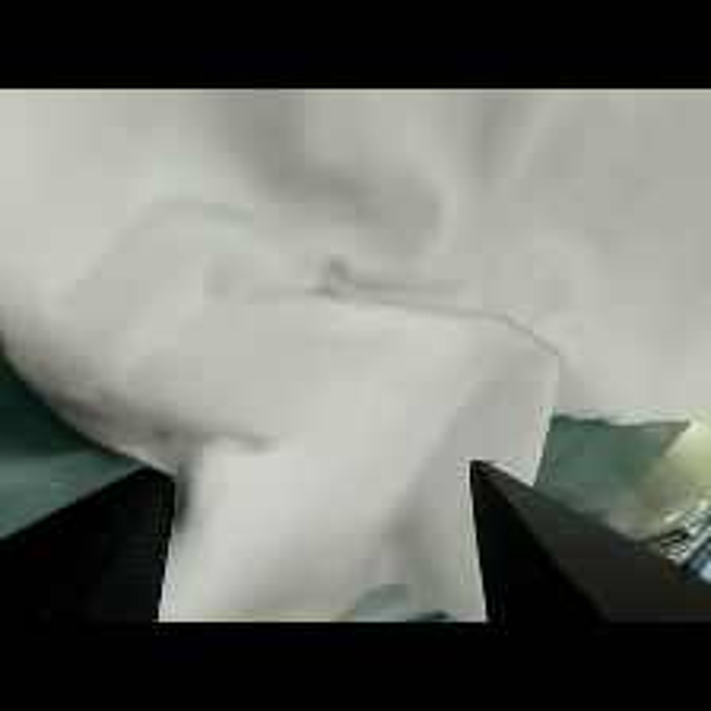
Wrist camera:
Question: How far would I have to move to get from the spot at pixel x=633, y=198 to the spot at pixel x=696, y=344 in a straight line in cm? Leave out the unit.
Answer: 14.5

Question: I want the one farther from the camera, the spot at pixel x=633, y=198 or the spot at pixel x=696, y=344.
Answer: spot at pixel x=696, y=344

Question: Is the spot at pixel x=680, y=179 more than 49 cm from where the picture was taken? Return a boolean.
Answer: False

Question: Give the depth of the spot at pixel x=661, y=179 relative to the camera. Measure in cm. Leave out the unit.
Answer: 23.8

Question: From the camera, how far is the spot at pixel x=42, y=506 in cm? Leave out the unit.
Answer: 16.6

